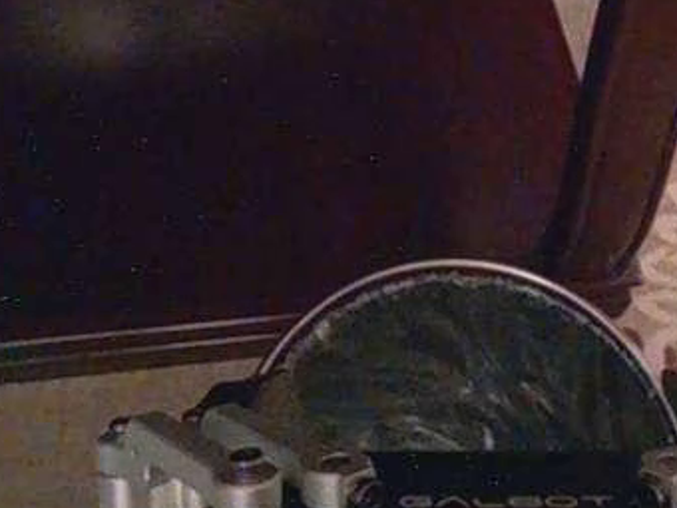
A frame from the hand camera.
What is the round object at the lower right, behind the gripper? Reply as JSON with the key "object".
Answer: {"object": "round metal-rimmed container, likely a trash bin, with a dark plastic liner"}
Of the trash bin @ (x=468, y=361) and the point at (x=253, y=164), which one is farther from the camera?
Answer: The point at (x=253, y=164)
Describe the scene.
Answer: A dim, grainy view shows a large, dark reddish-brown piece of furniture standing on a beige floor. In front of it is a round, metal-rimmed container that looks like a trash bin with a dark, crumpled plastic liner. Part of a silver and black gripper marked GALBOT shows along the bottom edge.
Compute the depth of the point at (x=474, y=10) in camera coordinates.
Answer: 74.9 cm
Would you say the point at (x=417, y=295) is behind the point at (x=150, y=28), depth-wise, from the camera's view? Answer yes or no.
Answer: No
